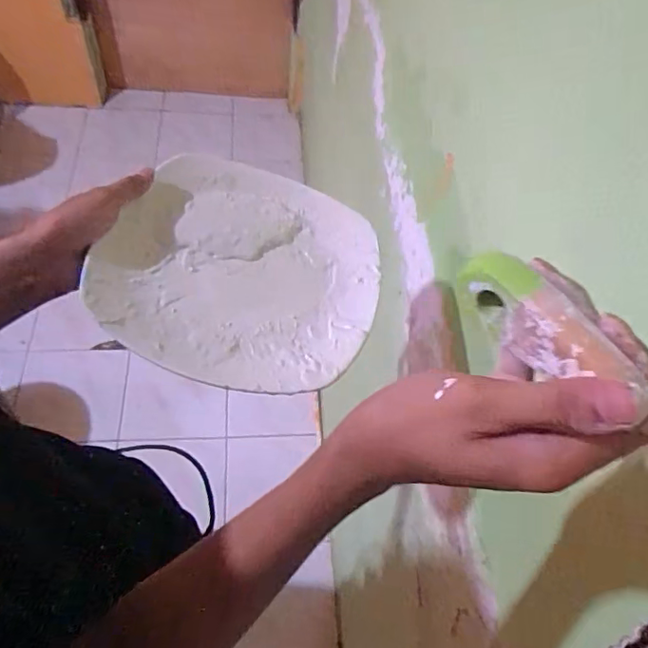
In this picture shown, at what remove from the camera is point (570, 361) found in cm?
20.7

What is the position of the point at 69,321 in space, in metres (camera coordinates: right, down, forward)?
(-0.767, -0.007, 1.653)

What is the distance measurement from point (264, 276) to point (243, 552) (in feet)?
0.819

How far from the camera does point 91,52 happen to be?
7.286 feet

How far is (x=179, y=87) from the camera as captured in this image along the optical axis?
93.72 inches

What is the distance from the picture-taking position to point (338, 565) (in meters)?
1.092

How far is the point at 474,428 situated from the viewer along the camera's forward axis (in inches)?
8.29

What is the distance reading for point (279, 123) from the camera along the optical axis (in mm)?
2494

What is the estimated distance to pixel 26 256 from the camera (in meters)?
0.419

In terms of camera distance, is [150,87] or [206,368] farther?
[150,87]

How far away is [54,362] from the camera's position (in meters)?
1.652

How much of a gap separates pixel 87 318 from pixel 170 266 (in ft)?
4.396

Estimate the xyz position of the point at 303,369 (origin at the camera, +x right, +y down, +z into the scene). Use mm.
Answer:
(-16, 35, 429)

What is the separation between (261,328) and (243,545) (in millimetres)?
187

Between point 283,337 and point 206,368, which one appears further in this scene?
point 283,337

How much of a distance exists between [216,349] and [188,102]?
2.242 meters

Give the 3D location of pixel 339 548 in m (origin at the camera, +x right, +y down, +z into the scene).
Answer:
(0.030, 0.428, 1.043)

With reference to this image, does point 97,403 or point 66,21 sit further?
point 66,21

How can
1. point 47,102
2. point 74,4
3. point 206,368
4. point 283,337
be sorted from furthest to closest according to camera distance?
point 47,102, point 74,4, point 283,337, point 206,368

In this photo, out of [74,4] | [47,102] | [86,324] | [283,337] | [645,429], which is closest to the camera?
[645,429]

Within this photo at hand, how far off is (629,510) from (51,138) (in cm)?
244.1

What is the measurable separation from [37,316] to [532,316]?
1.675 meters

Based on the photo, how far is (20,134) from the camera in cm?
220.0
